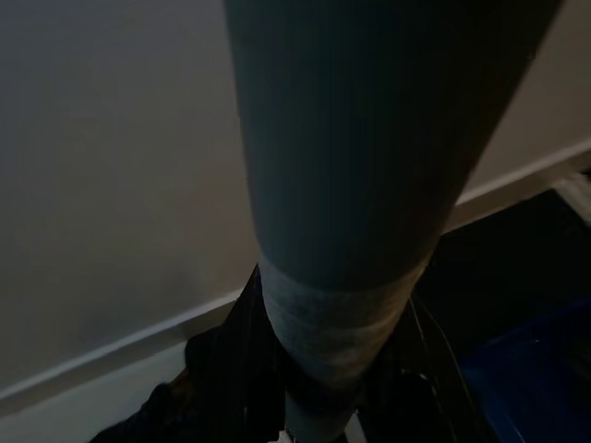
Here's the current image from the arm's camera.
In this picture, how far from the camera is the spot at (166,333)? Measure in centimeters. Approx. 76.6 cm
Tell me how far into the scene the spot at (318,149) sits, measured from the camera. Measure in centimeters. Approx. 4.6 cm
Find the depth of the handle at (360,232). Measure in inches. Approx. 2.0 in
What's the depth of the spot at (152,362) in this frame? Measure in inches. Approx. 31.5 in
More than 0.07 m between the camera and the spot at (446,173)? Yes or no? No
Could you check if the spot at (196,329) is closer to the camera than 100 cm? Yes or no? Yes
